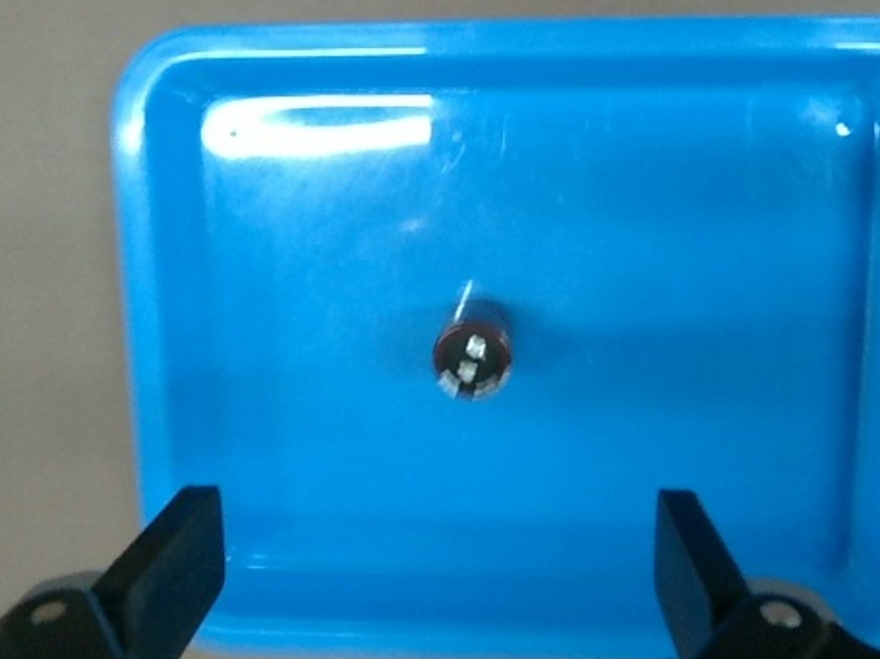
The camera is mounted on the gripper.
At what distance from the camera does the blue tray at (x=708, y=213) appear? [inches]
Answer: 12.4
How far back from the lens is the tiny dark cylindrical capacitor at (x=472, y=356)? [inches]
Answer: 11.1
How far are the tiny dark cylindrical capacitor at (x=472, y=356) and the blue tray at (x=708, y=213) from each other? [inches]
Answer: 4.7
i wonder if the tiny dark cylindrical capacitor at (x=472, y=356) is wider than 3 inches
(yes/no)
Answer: No
